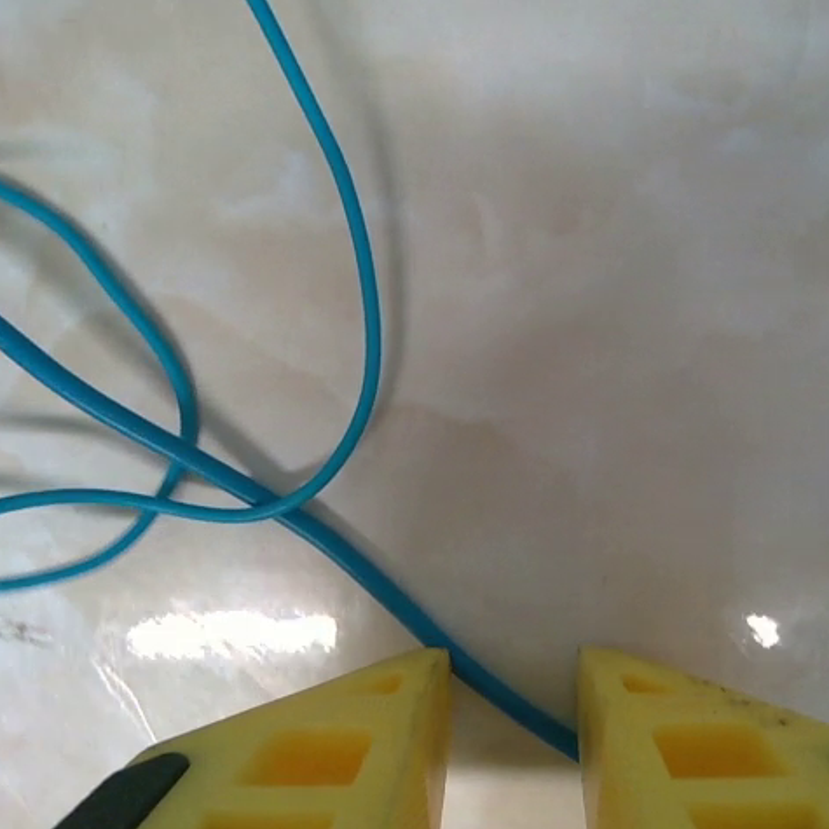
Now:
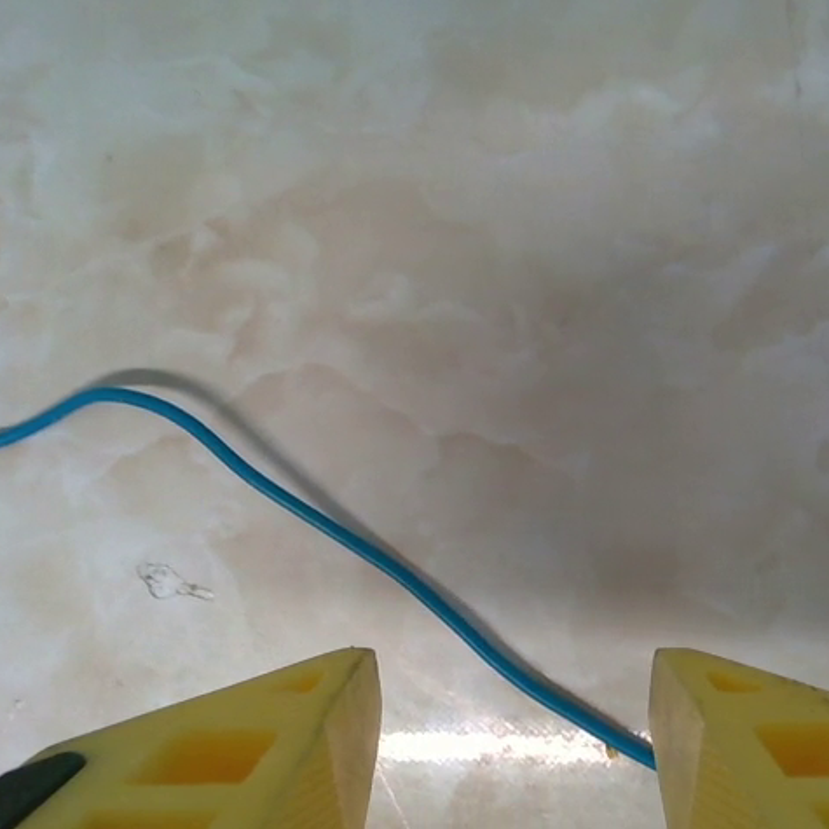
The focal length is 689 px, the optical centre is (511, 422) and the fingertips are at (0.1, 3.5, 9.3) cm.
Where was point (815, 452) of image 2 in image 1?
out of view
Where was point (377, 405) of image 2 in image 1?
[275, 363]
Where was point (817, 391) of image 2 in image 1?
out of view
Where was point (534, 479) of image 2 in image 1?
[518, 472]
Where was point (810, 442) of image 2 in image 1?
out of view
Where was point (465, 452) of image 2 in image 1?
[414, 431]
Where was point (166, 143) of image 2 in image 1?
out of view
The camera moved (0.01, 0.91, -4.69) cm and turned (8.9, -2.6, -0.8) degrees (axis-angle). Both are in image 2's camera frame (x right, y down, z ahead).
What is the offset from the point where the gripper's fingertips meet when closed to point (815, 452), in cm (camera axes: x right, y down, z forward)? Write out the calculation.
Same point in image 1: out of view, so can't triangulate
Depth by eye ≈ 12.7 cm
Right of the camera = (x - centre x) × depth / focal length = (815 - 511) × 12.7 / 689 = 5.6 cm
Down from the camera = (y - centre y) × depth / focal length = (452 - 422) × 12.7 / 689 = 0.6 cm
From the fingertips = (right, down, depth) - fingertips = (5.6, 0.6, 12.7) - (0.1, 3.5, 9.3) = (5.5, -2.9, 3.4) cm
Would the fingertips close on that exact spot? no
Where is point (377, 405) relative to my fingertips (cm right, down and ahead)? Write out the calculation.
Same point in image 1: (275, 363)
Lens distortion: small
Corrected for the turn = (275, 363) rotated by (-8.9, 2.6, 0.8) degrees = (310, 467)
Shift in x = 310 - 377 = -67 px
Pixels from centre = 310 - 511 = -201 px
Depth = (focal length × move right - pixels from centre × move ahead) / shift = (689 × 0.01 - (-201) × (-4.69)) / (-67) = (6.89 - 942.69) / (-67) = -935.8 / (-67) = 14.0 cm
Right of the camera = (x - centre x) × depth / focal length = (377 - 511) × 14.0 / 689 = -2.7 cm
Down from the camera = (y - centre y) × depth / focal length = (405 - 422) × 14.0 / 689 = -0.3 cm
From the fingertips = (right, down, depth) - fingertips = (-2.7, -0.3, 14.0) - (0.1, 3.5, 9.3) = (-2.8, -3.8, 4.7) cm
Would the fingertips close on that exact spot? no
